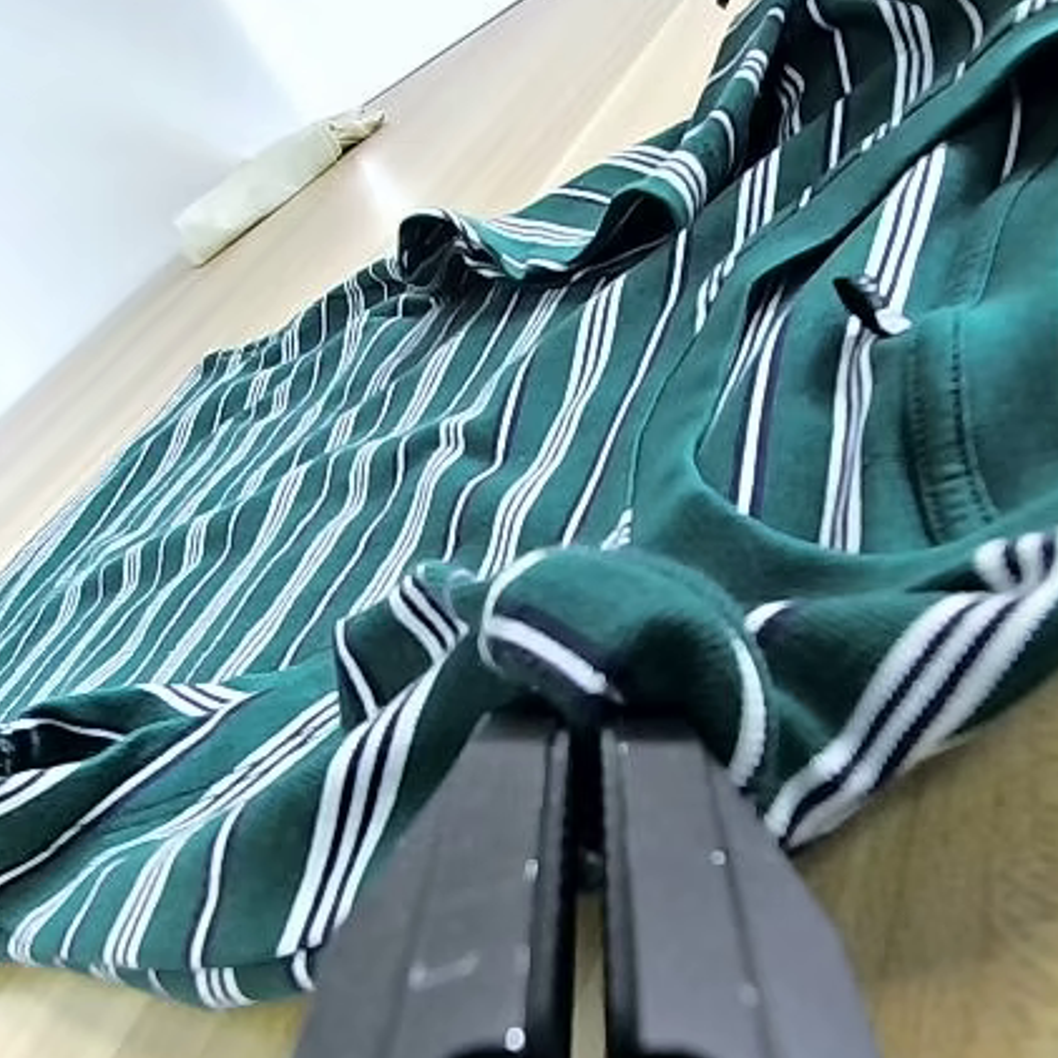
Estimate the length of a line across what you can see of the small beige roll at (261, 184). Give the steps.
Physical size ≈ 19.9 cm
Opposite edges: (181, 246), (352, 114)
Apparent size = √((352 − 181)² + (246 − 114)²) = 216 px
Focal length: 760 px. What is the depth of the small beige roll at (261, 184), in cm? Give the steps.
Distance = focal length × physical size ÷ apparent size = 760 × 19.9 ÷ 216 = 70.0 cm
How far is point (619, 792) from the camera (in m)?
0.071
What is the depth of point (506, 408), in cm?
22.6
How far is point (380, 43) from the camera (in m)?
0.846
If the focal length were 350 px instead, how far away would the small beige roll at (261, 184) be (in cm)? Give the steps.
Distance = focal length × physical size ÷ apparent size = 350 × 19.9 ÷ 216 = 32.2 cm
